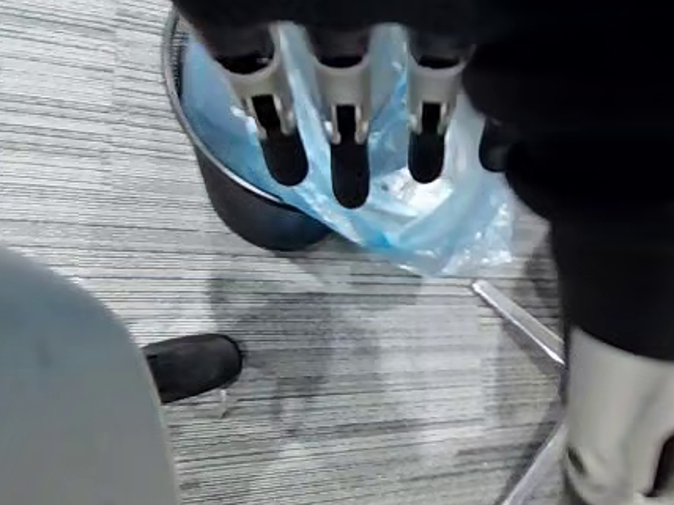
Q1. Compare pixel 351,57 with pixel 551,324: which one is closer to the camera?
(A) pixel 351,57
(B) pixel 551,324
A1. (A) pixel 351,57

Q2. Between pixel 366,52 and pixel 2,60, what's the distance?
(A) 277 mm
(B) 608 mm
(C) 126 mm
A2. (B) 608 mm

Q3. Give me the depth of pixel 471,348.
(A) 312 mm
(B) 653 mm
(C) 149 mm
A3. (B) 653 mm

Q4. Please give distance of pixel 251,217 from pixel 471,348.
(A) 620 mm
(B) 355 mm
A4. (B) 355 mm

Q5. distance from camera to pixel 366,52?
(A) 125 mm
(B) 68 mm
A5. (A) 125 mm

